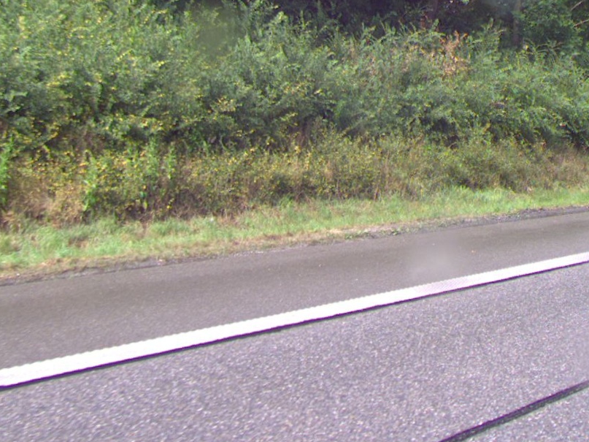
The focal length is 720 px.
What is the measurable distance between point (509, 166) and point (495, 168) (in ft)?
1.21

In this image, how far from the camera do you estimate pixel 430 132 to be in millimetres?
17809

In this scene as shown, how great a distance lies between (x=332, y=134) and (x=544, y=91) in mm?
8211

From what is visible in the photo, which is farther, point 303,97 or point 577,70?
point 577,70

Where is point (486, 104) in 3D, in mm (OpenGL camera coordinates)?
(5151, 2999, -19277)

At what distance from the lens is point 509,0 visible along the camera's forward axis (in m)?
28.8

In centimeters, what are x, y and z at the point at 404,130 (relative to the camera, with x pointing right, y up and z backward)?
(269, 213, -1754)

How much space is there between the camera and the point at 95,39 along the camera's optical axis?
1221 cm

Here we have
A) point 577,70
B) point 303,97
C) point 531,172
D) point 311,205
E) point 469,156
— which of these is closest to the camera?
point 311,205

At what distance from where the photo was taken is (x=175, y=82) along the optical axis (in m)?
13.4

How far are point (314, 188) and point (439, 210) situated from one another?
115 inches

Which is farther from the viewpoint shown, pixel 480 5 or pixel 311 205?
pixel 480 5

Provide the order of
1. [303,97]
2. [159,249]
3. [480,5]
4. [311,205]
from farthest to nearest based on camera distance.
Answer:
[480,5], [303,97], [311,205], [159,249]

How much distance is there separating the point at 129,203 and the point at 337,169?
15.9 ft

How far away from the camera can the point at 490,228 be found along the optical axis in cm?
1168

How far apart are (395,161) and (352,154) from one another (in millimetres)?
1003

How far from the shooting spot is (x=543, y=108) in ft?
73.0

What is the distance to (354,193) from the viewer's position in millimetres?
15166

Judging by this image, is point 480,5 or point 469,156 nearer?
point 469,156

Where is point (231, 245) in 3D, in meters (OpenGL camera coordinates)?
(-0.85, -0.31, -9.81)

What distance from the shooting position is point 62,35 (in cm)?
1393

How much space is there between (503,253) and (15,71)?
7991 millimetres

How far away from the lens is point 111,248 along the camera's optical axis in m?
9.40
